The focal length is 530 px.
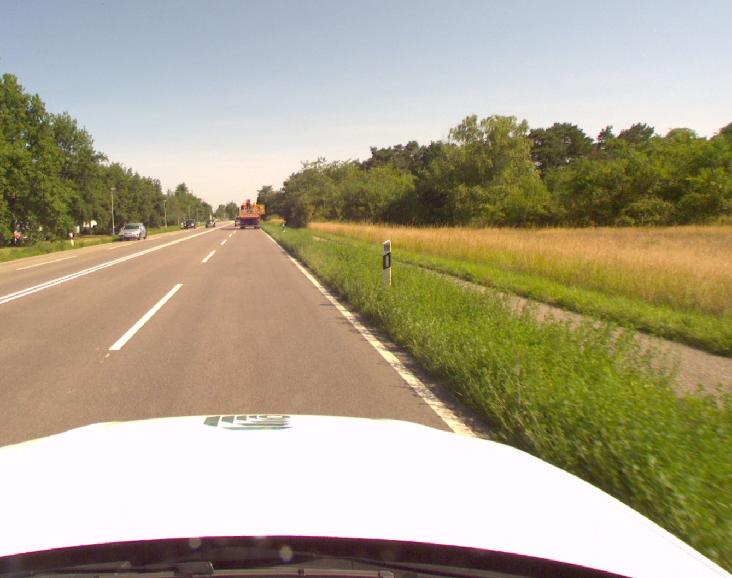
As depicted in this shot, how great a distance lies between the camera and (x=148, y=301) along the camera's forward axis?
30.2 feet

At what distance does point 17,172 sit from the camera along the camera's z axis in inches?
1393

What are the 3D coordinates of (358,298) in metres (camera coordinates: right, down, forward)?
(-0.21, 0.14, 9.36)

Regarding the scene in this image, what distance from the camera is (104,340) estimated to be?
6.21 m

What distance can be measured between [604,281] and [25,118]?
4336cm

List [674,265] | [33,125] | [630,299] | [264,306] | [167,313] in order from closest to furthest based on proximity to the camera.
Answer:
1. [167,313]
2. [264,306]
3. [630,299]
4. [674,265]
5. [33,125]

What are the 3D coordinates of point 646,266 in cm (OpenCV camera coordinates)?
(437, -44, 996)

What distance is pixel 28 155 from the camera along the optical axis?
36.0 meters

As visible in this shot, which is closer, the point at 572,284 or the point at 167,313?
the point at 167,313

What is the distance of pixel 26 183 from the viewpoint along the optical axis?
36325mm

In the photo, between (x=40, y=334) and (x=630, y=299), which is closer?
(x=40, y=334)

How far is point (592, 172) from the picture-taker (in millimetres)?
45362

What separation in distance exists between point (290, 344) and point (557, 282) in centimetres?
671

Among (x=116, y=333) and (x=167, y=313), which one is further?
(x=167, y=313)

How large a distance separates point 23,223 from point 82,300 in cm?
3766

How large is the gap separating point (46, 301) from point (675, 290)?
10369mm

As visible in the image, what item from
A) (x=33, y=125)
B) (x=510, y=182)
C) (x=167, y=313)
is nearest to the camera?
(x=167, y=313)

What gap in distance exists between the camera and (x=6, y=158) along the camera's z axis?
1154 inches

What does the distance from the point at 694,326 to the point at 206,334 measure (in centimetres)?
597

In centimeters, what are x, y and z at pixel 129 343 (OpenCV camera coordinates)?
(-291, 70, 619)

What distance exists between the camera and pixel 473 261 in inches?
639

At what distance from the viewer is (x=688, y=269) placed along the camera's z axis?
918 centimetres

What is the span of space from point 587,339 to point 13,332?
22.3 feet
